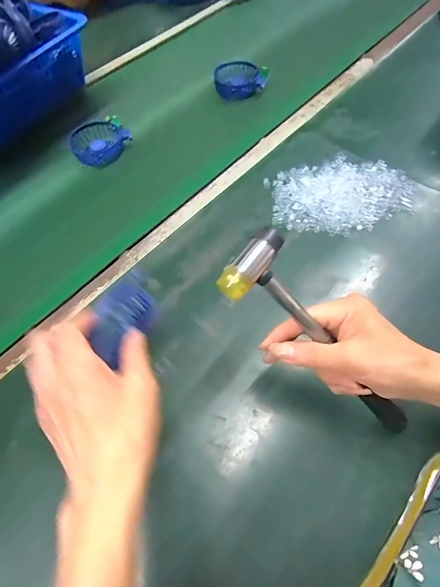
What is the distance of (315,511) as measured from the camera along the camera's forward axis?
1.054 ft

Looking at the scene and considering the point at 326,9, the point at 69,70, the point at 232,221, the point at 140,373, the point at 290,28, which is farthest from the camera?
the point at 290,28

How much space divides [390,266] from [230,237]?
217 millimetres

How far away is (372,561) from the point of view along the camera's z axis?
0.968 feet

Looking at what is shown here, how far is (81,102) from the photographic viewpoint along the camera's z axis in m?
0.715

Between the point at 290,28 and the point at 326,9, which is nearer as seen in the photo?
the point at 326,9

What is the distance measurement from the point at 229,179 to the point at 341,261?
215 mm

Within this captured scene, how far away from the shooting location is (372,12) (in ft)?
3.754

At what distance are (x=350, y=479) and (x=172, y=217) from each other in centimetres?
39.7

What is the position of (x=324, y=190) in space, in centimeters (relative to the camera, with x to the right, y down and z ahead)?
(15.2, -15.0, 48.9)

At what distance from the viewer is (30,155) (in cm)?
72.3

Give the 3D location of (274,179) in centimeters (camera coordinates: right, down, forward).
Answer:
(8.6, -17.9, 52.7)

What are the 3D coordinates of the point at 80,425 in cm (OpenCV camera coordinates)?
(-8.9, 8.4, 21.5)

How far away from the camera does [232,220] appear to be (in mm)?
495

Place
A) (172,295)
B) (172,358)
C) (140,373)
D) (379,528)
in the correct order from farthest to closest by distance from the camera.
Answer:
(172,295) → (172,358) → (379,528) → (140,373)

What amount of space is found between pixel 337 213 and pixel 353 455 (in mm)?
309

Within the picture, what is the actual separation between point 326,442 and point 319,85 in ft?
5.619

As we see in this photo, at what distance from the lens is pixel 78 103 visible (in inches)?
28.22

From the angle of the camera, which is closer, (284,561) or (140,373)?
(140,373)

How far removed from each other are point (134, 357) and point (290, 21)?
1.724 meters

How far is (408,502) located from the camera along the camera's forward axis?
0.315 meters

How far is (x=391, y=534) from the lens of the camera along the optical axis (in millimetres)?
302
